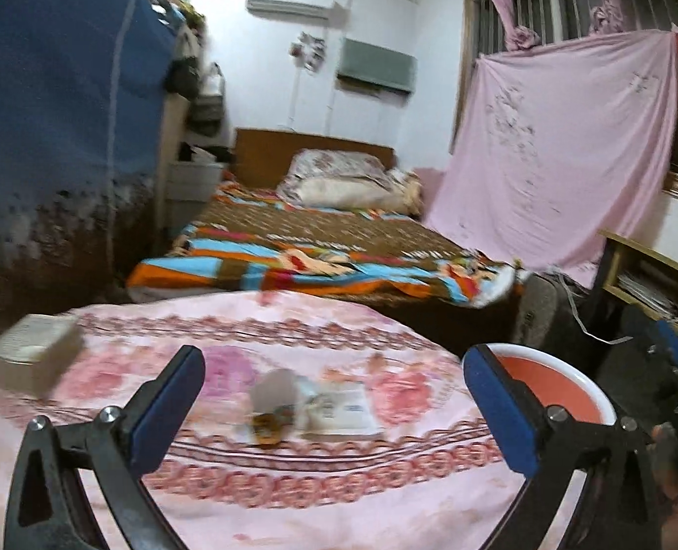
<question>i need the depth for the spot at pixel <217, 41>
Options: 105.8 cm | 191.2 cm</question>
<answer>191.2 cm</answer>
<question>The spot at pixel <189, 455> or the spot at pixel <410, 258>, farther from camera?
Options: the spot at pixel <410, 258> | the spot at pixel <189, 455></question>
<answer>the spot at pixel <410, 258></answer>
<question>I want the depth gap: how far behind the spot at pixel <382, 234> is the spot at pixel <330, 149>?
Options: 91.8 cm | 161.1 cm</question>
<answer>91.8 cm</answer>
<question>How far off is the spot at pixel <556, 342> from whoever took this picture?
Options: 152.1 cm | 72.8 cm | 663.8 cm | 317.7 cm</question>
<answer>72.8 cm</answer>
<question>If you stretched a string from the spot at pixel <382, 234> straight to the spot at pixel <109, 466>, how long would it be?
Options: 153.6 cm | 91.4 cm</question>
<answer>153.6 cm</answer>
